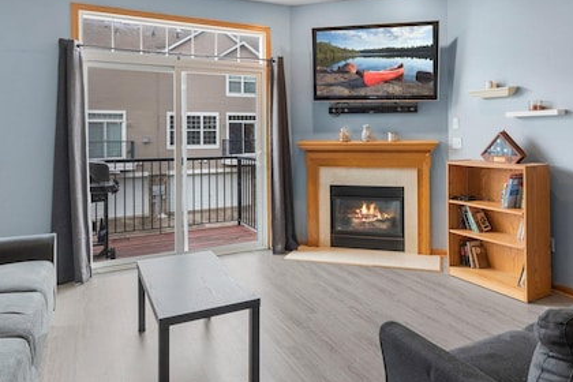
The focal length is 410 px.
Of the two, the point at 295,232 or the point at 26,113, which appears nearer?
the point at 26,113

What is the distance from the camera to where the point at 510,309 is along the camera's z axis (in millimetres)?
3054

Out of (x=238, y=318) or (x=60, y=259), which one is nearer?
(x=238, y=318)

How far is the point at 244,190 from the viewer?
219 inches

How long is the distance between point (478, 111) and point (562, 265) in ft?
5.16

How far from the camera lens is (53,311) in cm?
313

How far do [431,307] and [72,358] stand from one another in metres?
2.39

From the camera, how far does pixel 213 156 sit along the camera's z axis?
16.1 feet

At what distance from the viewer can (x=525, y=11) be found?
3.33 meters

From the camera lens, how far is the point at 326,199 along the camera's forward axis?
4715 millimetres

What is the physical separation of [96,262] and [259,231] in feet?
5.56

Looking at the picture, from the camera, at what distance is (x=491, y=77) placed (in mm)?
3723

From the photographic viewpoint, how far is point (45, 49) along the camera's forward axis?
3.72 metres

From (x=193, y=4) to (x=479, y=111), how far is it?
10.3 feet

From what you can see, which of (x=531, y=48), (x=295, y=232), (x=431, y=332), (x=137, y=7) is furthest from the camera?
(x=295, y=232)

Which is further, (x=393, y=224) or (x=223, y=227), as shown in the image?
(x=223, y=227)

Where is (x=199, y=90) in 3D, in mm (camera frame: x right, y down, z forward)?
(-921, -1087, 4408)

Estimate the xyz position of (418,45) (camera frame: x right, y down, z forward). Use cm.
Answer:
(139, -153, 410)

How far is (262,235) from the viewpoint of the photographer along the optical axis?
16.1 ft

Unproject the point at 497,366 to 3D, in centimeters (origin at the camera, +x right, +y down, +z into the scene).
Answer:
(78, 64, 153)

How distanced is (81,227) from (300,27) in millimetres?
3084

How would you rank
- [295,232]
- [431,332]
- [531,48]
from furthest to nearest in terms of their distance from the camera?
[295,232]
[531,48]
[431,332]

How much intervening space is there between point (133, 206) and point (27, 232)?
126 centimetres
